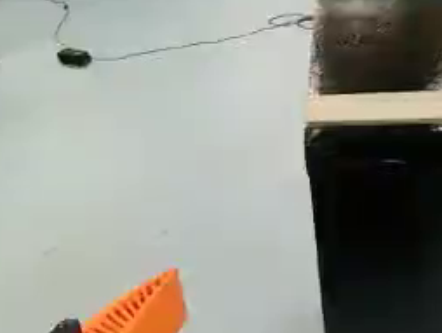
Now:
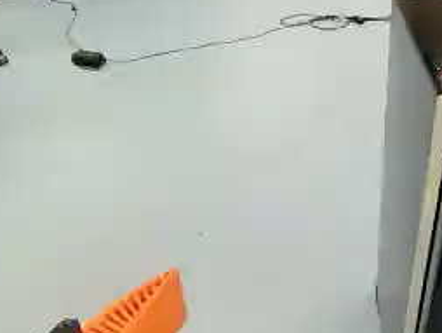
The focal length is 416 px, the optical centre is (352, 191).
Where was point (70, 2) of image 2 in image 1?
[63, 1]
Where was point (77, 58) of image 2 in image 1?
[63, 56]
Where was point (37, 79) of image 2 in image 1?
[24, 76]
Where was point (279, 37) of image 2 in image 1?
[266, 37]
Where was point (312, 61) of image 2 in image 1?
[296, 61]
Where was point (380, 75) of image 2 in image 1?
hidden
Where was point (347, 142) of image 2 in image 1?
hidden
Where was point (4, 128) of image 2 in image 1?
out of view
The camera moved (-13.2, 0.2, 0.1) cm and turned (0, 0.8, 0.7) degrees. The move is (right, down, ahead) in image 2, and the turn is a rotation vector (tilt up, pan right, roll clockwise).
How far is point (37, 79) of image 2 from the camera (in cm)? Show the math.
Same point in image 1: (24, 76)
Lens distortion: small
Corrected for the turn = (24, 76) rotated by (0, -0.8, -0.7) degrees = (13, 79)
Disparity in x = 13 - 37 = -24 px
Pixels from centre = 13 - 352 = -339 px
Depth = (focal length * move right - pixels from centre * move ahead) / disparity = (416 * (-13.2) - (-339) * 0.1) / (-24) = (-5491.2 - (-33.9)) / (-24) = -5457.3 / (-24) = 227.4 cm
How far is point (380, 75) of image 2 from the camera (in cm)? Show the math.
Same point in image 1: hidden, so can't triangulate
Estimated depth: about 229.1 cm
